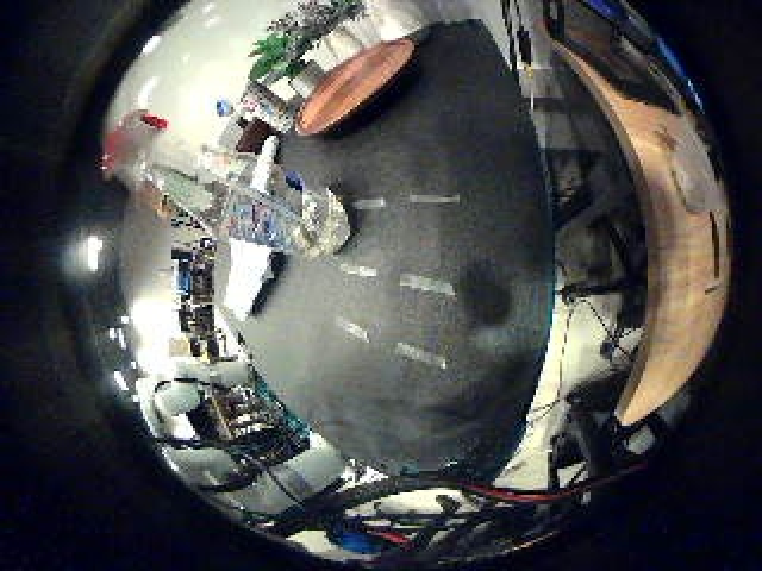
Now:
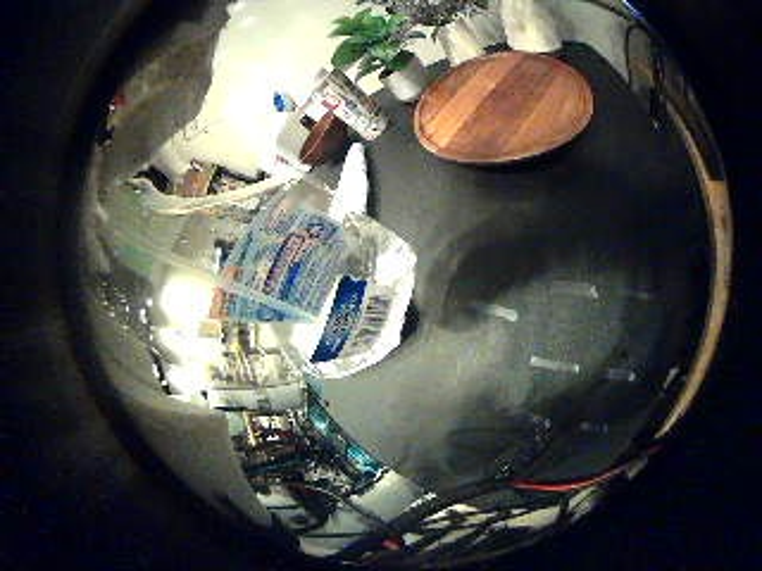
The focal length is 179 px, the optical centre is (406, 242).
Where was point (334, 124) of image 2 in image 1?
[257, 123]
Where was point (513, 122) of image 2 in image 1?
[348, 95]
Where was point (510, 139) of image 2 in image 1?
[341, 106]
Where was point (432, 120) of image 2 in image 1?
[308, 111]
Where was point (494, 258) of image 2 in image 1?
hidden
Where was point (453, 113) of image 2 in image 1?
[321, 101]
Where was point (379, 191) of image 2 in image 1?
[281, 169]
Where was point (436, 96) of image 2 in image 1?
[319, 90]
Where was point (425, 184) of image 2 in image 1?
[303, 157]
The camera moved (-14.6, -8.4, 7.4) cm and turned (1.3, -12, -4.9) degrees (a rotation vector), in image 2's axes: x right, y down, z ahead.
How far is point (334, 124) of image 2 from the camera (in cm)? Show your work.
Match in image 1: (257, 123)
Lens distortion: too large to triangulate
Depth ≈ 37.7 cm
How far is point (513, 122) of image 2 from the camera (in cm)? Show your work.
Match in image 1: (348, 95)
Lens distortion: too large to triangulate
Depth ≈ 16.0 cm
